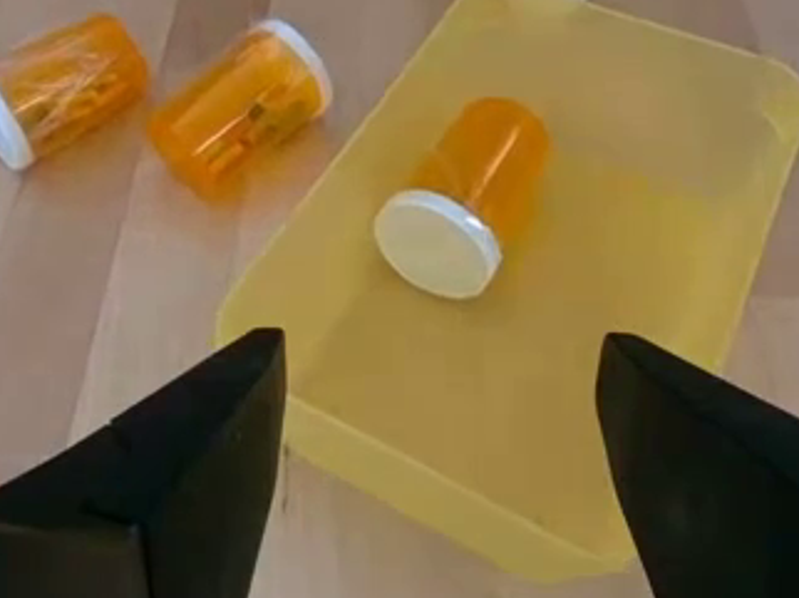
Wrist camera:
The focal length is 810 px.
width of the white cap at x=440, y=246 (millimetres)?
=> Probably around 44mm.
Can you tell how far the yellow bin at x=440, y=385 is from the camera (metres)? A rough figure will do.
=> The depth is 0.28m.
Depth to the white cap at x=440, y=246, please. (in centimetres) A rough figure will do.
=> Roughly 28cm.
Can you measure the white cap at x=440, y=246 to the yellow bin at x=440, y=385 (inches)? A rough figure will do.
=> I get 2in.
